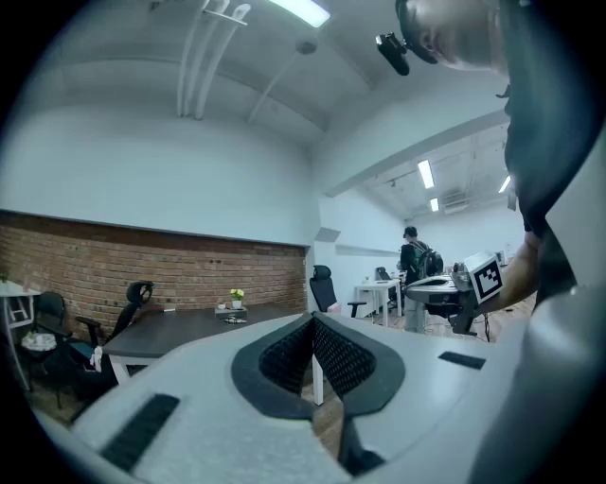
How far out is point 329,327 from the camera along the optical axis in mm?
87

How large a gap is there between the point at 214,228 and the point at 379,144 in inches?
73.83

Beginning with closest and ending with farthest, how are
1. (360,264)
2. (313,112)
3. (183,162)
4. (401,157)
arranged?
(183,162) → (401,157) → (313,112) → (360,264)

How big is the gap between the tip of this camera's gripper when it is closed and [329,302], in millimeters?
1588

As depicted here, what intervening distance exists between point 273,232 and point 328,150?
1.437 m

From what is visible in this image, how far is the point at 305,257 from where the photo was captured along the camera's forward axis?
189.3cm

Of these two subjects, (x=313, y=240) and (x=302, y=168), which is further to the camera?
(x=302, y=168)

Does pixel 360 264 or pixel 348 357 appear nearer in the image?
pixel 348 357

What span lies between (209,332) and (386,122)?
240.6 centimetres

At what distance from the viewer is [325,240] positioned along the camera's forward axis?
193.2cm

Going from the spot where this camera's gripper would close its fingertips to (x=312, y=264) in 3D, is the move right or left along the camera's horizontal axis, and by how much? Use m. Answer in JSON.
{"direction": "right", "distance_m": 0.089}

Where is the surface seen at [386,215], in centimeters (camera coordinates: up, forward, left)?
(83.2, 400.8, -250.0)

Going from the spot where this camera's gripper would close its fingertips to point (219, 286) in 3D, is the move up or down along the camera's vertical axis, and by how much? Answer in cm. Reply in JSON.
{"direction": "down", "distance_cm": 37.0}

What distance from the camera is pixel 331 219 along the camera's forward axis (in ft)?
6.139

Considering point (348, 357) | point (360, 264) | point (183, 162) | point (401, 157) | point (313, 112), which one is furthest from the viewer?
point (360, 264)

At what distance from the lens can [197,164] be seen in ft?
3.618

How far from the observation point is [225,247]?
4.296 feet

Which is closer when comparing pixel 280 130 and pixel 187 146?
pixel 187 146

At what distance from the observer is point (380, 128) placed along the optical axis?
1.248 m

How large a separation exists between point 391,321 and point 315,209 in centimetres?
255.3

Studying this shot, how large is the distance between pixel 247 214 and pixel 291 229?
54.0 centimetres

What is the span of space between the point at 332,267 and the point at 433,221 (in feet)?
16.899

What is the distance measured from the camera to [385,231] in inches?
145.24

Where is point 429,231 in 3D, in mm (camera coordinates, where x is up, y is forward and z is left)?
(413, 4391, -4673)

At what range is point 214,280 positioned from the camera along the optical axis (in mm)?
1180

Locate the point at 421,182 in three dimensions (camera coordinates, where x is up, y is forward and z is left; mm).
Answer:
(1571, 3010, -3083)

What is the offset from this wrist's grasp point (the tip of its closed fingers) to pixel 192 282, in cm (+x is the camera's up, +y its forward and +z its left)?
(-30.4, 94.4, 100.6)
